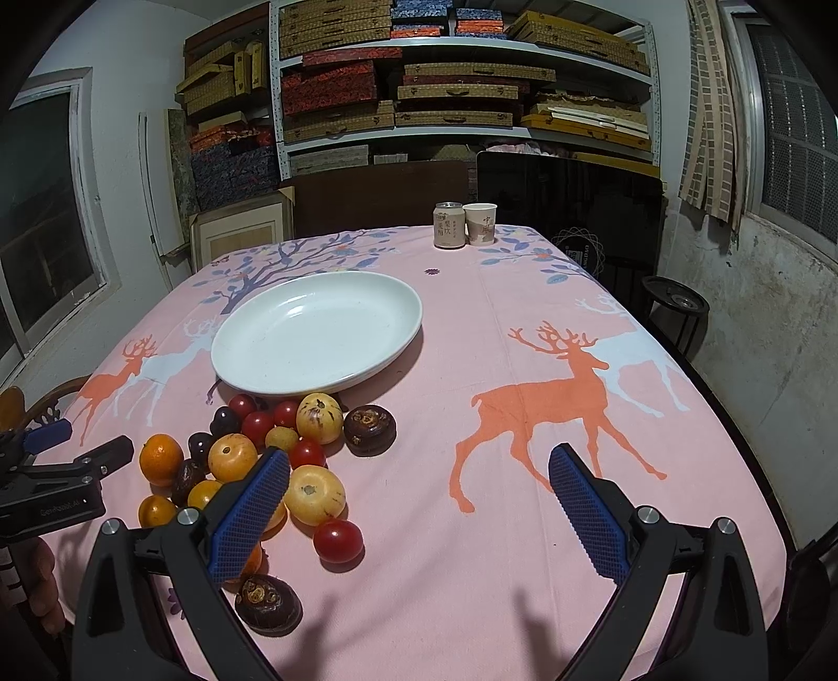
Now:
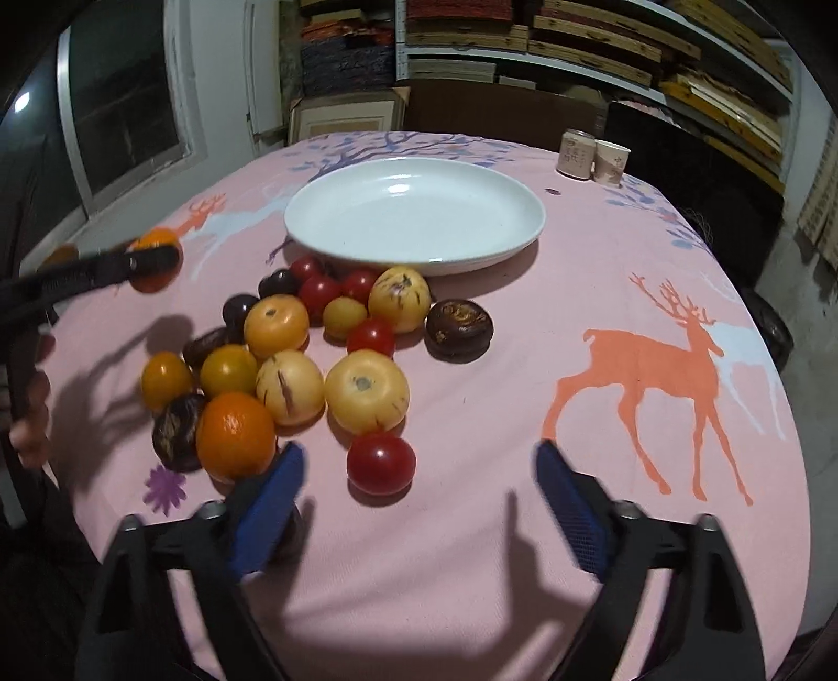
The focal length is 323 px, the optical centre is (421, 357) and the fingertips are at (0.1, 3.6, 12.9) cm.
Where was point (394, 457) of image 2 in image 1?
[345, 534]
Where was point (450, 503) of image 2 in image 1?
[396, 555]
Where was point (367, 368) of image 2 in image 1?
[309, 478]
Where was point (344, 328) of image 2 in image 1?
[284, 449]
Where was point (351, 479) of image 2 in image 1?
[320, 556]
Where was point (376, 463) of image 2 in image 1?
[334, 540]
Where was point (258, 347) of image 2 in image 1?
[225, 477]
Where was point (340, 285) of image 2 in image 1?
[272, 417]
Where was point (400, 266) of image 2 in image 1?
[313, 392]
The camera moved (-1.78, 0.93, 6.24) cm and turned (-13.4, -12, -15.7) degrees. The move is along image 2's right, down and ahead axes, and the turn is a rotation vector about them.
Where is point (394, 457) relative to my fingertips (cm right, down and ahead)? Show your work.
Match in image 1: (345, 534)
Lens distortion: too large to triangulate
Depth by eye ≈ 13.1 cm
Right of the camera ≈ -1.2 cm
Down from the camera ≈ 4.2 cm
Offset = (right, down, depth) − fingertips = (-1.2, 4.2, 13.1) − (0.1, 3.6, 12.9) = (-1.3, 0.6, 0.2) cm
Between the fingers? yes
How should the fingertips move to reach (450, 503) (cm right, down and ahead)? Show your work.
Match in image 1: (396, 555)
Lens distortion: too large to triangulate
Depth by eye ≈ 13.9 cm
Right of the camera ≈ 1.4 cm
Down from the camera ≈ 6.8 cm
Offset = (right, down, depth) − fingertips = (1.4, 6.8, 13.9) − (0.1, 3.6, 12.9) = (1.3, 3.2, 1.0) cm
Between the fingers? no
